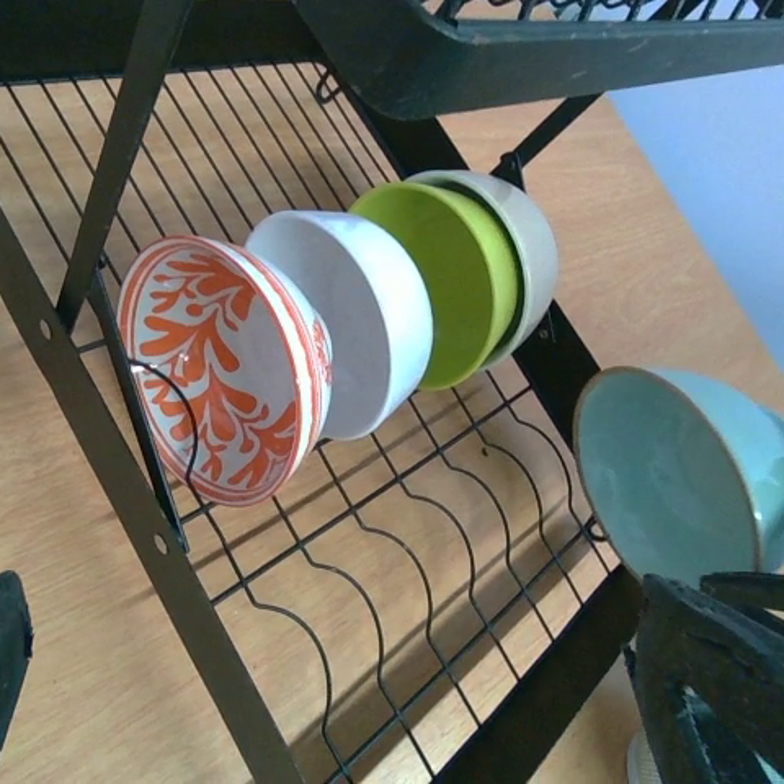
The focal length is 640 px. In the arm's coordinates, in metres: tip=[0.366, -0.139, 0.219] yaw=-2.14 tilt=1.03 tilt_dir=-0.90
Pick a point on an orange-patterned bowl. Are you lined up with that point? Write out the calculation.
Orange-patterned bowl: pixel (208, 314)
Going straight down, the gripper lands at: (84, 680)
Gap right in the picture ≈ 0.020 m
Gap up in the picture ≈ 0.159 m
Picture right, in the arm's axes = (cos(yaw), sin(yaw)) = (cos(-2.14), sin(-2.14)) = (-0.539, -0.842)
Picture up, in the arm's axes = (-sin(yaw), cos(yaw)) = (0.842, -0.539)
Move = gap right * picture right + gap up * picture up = 0.020 * (-0.539, -0.842) + 0.159 * (0.842, -0.539) = (0.123, -0.103) m
Goal = tip + move = (0.366, -0.139) + (0.123, -0.103) = (0.489, -0.242) m
Length of the move = sqrt(0.123^2 + (-0.103)^2) = 0.160 m
Lined up (within 0.02 m)? 0.160 >= 0.02, so no
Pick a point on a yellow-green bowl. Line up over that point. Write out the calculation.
Yellow-green bowl: pixel (459, 245)
Going straight down, the gripper lands at: (84, 680)
Gap right in the picture ≈ 0.122 m
Gap up in the picture ≈ 0.195 m
Picture right, in the arm's axes = (cos(yaw), sin(yaw)) = (cos(-2.14), sin(-2.14)) = (-0.539, -0.842)
Picture up, in the arm's axes = (-sin(yaw), cos(yaw)) = (0.842, -0.539)
Move = gap right * picture right + gap up * picture up = 0.122 * (-0.539, -0.842) + 0.195 * (0.842, -0.539) = (0.098, -0.208) m
Goal = tip + move = (0.366, -0.139) + (0.098, -0.208) = (0.464, -0.347) m
Length of the move = sqrt(0.098^2 + (-0.208)^2) = 0.230 m
Lined up before moving (within 0.02 m)? 0.230 >= 0.02, so no
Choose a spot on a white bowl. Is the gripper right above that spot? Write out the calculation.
White bowl: pixel (356, 276)
Going straight down, the gripper lands at: (84, 680)
Gap right in the picture ≈ 0.062 m
Gap up in the picture ≈ 0.150 m
Picture right, in the arm's axes = (cos(yaw), sin(yaw)) = (cos(-2.14), sin(-2.14)) = (-0.539, -0.842)
Picture up, in the arm's axes = (-sin(yaw), cos(yaw)) = (0.842, -0.539)
Move = gap right * picture right + gap up * picture up = 0.062 * (-0.539, -0.842) + 0.150 * (0.842, -0.539) = (0.093, -0.133) m
Goal = tip + move = (0.366, -0.139) + (0.093, -0.133) = (0.459, -0.272) m
Length of the move = sqrt(0.093^2 + (-0.133)^2) = 0.162 m
Lined up (within 0.02 m)? 0.162 >= 0.02, so no
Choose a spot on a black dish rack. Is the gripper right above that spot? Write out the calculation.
Black dish rack: pixel (291, 106)
Going straight down, the gripper lands at: (84, 680)
Gap right in the picture ≈ 0.071 m
Gap up in the picture ≈ 0.375 m
Picture right, in the arm's axes = (cos(yaw), sin(yaw)) = (cos(-2.14), sin(-2.14)) = (-0.539, -0.842)
Picture up, in the arm's axes = (-sin(yaw), cos(yaw)) = (0.842, -0.539)
Move = gap right * picture right + gap up * picture up = 0.071 * (-0.539, -0.842) + 0.375 * (0.842, -0.539) = (0.277, -0.262) m
Goal = tip + move = (0.366, -0.139) + (0.277, -0.262) = (0.643, -0.401) m
Length of the move = sqrt(0.277^2 + (-0.262)^2) = 0.381 m
Lined up (within 0.02 m)? 0.381 >= 0.02, so no
